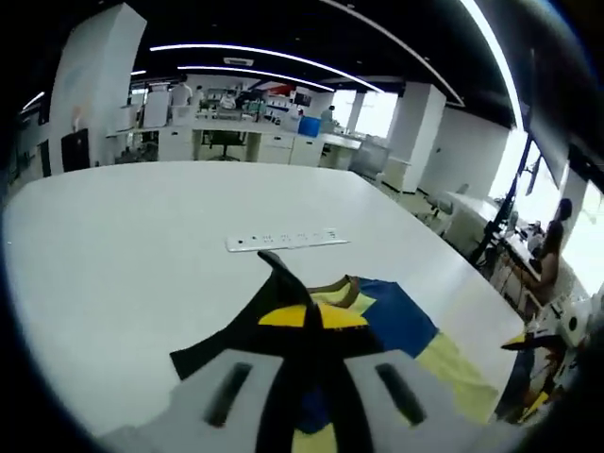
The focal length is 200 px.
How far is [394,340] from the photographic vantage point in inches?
10.60

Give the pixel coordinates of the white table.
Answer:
[123, 255]

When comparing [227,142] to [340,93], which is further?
[340,93]

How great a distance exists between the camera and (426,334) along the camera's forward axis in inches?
11.13

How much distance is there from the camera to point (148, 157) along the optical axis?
5.693ft

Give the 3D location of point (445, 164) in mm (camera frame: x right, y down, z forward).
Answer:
(3307, -1431, 3924)

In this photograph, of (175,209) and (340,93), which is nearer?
(175,209)

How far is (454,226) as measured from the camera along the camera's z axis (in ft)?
7.811

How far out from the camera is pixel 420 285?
0.411 m

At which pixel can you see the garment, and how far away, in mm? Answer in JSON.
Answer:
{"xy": [396, 326], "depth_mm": 294}

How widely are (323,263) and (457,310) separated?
0.355 metres

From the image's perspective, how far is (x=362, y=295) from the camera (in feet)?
1.145

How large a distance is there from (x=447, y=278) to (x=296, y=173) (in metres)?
0.745

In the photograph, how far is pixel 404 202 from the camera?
3.524 m

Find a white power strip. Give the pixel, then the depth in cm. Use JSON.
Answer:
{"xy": [283, 241], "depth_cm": 44.4}

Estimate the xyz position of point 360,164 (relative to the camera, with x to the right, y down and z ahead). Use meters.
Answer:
(0.693, -0.808, 2.622)

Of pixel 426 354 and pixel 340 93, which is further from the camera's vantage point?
pixel 340 93

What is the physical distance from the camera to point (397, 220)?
0.711 meters

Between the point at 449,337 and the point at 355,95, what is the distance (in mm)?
6956

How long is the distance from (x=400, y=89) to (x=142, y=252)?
19.675 ft
